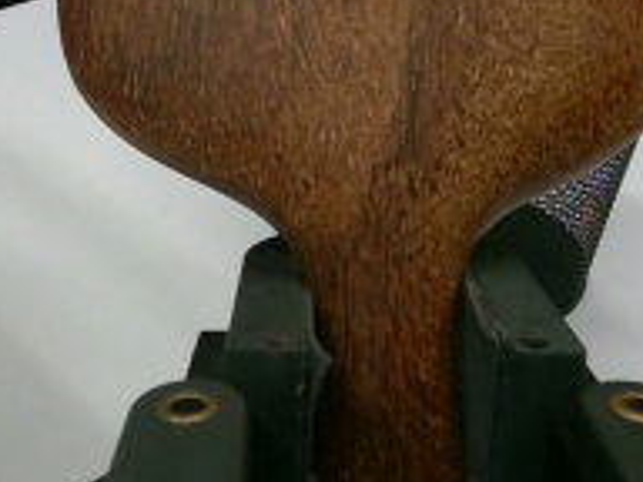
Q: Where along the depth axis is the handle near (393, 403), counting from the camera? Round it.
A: I'd estimate 7cm.
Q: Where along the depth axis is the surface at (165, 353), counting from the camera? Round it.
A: I'd estimate 27cm.
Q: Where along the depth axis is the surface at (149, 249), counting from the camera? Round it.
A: I'd estimate 31cm.
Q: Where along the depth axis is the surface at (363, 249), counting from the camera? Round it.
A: I'd estimate 7cm.
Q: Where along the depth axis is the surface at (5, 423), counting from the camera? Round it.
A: I'd estimate 24cm.
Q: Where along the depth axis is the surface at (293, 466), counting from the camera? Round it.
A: I'd estimate 7cm.
